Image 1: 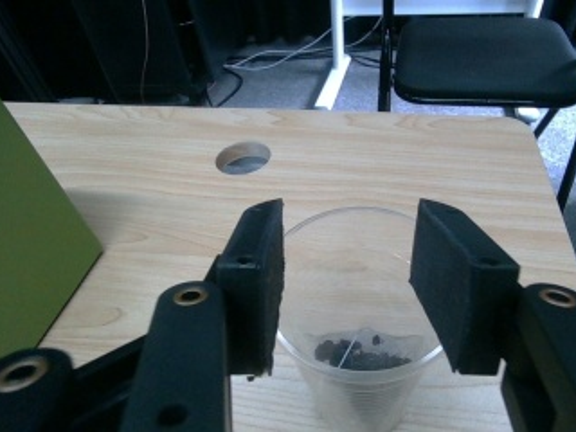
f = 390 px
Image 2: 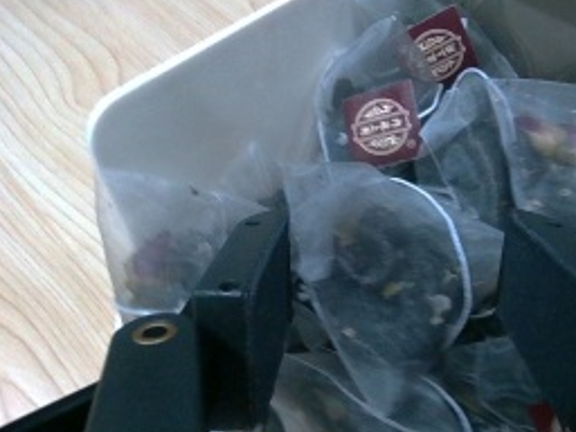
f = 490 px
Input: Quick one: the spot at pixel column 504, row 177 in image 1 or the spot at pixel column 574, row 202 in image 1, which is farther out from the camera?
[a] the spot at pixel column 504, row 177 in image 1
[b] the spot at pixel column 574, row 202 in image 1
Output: [b] the spot at pixel column 574, row 202 in image 1
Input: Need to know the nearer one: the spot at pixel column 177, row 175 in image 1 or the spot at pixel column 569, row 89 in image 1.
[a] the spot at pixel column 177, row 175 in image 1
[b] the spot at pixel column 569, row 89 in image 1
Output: [a] the spot at pixel column 177, row 175 in image 1
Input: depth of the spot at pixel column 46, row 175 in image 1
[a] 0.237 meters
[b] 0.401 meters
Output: [a] 0.237 meters
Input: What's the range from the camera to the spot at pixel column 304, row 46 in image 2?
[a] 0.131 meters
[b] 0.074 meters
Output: [a] 0.131 meters
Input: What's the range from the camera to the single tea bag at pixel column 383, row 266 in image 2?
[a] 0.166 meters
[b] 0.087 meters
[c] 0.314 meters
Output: [b] 0.087 meters
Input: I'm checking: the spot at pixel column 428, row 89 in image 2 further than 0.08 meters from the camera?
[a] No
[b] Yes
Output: [b] Yes
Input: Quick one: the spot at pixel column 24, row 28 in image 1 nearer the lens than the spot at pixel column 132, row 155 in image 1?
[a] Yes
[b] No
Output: [b] No
